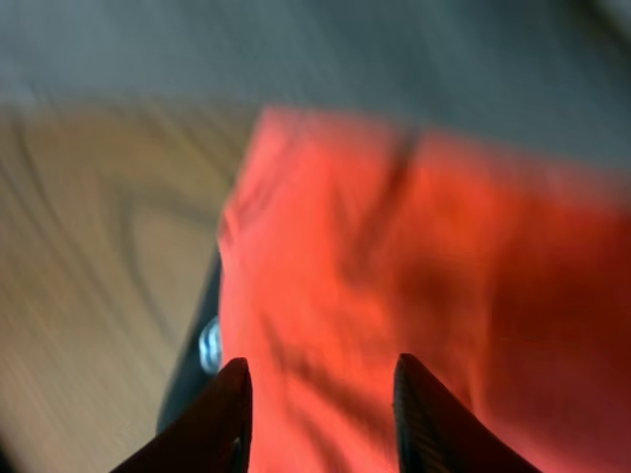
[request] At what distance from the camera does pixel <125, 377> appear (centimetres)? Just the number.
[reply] 20.3
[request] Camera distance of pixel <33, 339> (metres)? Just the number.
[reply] 0.235
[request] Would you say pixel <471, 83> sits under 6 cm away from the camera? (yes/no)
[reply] no
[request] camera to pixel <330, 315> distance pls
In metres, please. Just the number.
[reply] 0.156
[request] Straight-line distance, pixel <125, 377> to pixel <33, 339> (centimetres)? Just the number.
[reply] 7.3
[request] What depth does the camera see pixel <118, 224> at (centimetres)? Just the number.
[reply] 20.8
